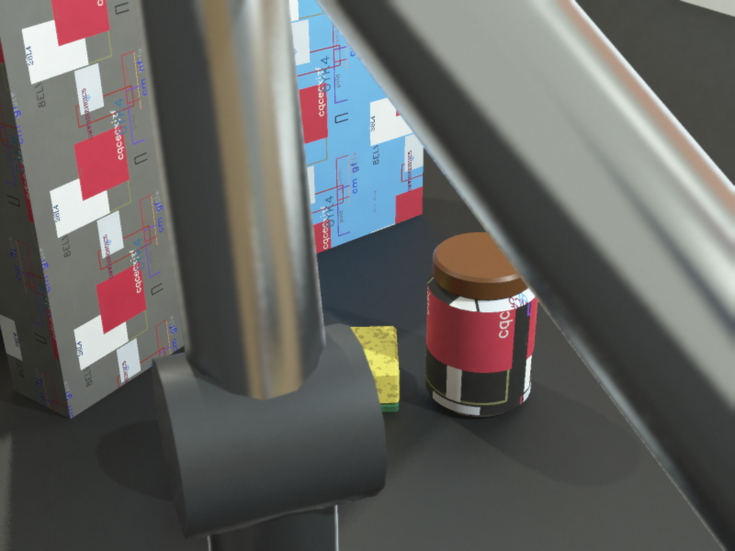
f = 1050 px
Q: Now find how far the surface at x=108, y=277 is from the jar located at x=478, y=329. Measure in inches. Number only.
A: 9.0
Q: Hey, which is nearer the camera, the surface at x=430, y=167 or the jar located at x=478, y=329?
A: jar located at x=478, y=329
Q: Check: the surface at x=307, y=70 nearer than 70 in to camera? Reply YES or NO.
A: YES
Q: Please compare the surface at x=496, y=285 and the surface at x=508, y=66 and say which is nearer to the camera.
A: surface at x=508, y=66
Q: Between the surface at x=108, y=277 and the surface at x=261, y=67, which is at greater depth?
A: surface at x=108, y=277
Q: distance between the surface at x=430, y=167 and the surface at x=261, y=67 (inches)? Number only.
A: 25.8
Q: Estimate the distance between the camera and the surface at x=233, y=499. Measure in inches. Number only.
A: 14.3
